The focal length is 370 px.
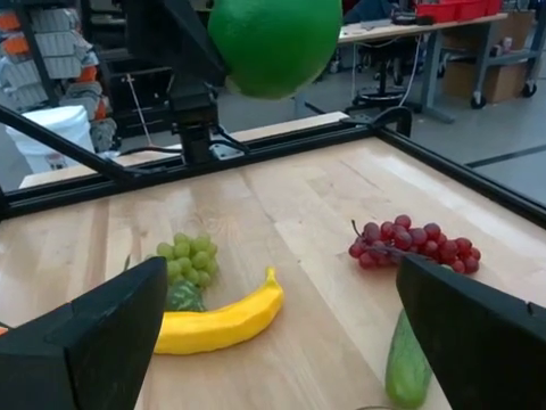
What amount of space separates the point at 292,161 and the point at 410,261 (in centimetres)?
60.4

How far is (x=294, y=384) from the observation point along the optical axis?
31.4 cm

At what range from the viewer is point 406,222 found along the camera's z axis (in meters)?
0.43

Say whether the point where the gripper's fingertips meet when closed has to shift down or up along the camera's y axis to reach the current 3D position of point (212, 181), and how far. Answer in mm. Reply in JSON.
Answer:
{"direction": "up", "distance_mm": 61}

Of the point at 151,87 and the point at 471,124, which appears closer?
the point at 471,124

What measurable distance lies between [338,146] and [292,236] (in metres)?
0.31

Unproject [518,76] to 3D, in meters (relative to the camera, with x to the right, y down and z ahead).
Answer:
(2.113, -1.109, 3.324)

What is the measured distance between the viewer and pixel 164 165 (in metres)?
0.69

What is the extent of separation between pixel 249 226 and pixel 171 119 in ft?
0.80

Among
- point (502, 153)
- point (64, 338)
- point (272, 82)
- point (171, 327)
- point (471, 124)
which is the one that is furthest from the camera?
point (471, 124)

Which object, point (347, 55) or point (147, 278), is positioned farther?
point (347, 55)

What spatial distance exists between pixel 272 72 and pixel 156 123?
3.48 meters

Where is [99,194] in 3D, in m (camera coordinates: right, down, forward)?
(-0.308, -0.019, 0.628)

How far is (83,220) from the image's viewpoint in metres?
0.57

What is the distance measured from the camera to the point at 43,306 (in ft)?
1.35

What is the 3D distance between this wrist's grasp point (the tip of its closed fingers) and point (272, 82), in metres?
0.12

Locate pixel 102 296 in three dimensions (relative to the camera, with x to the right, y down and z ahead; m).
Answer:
(-0.036, 0.019, 0.075)

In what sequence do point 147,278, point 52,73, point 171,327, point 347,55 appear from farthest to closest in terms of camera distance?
1. point 347,55
2. point 52,73
3. point 171,327
4. point 147,278

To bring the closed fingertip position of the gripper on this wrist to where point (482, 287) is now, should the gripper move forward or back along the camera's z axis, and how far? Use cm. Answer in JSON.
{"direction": "back", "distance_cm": 2.5}

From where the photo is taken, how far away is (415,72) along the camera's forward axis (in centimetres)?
335.9

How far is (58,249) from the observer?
504mm

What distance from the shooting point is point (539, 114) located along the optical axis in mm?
3055

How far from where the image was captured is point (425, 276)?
0.309 feet

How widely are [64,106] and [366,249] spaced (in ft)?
8.27

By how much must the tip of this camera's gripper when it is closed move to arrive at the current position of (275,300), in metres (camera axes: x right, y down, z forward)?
(0.000, 0.076, 0.258)

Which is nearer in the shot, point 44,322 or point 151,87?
point 44,322

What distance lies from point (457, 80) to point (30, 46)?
3.41 metres
